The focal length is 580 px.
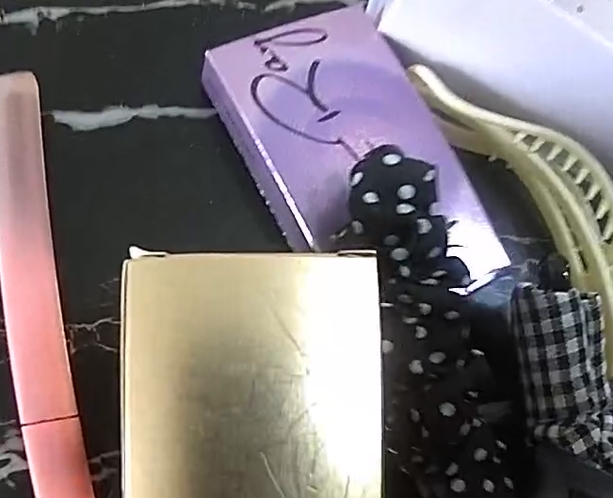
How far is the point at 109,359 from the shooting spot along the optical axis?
136mm

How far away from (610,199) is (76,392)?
0.539 feet

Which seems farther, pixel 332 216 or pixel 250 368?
pixel 332 216

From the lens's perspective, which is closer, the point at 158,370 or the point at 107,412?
the point at 158,370

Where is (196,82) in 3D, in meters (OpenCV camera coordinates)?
(-0.031, -0.049, 0.162)

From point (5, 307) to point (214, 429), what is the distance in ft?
0.22

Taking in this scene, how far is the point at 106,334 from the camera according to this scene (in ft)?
0.45

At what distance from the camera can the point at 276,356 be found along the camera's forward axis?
95 millimetres

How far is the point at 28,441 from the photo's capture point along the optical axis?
0.380 feet

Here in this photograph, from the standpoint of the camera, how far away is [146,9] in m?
0.17

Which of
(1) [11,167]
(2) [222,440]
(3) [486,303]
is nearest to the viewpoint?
(2) [222,440]

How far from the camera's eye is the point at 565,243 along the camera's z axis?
0.17 meters

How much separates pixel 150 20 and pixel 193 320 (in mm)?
113

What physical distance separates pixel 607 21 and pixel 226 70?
17.6 cm

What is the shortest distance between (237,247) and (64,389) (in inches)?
2.28

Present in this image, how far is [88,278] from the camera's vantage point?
14.0 centimetres

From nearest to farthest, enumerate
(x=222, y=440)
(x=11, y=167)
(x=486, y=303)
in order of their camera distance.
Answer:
(x=222, y=440) → (x=11, y=167) → (x=486, y=303)

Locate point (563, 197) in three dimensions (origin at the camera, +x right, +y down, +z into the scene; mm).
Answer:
(78, -18, 163)

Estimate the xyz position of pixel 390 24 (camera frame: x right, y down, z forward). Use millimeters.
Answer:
(25, -65, 157)

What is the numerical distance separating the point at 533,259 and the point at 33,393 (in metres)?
0.15

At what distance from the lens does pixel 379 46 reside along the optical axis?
0.16 metres

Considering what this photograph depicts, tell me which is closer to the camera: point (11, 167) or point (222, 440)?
point (222, 440)

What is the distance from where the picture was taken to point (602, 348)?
0.464 feet
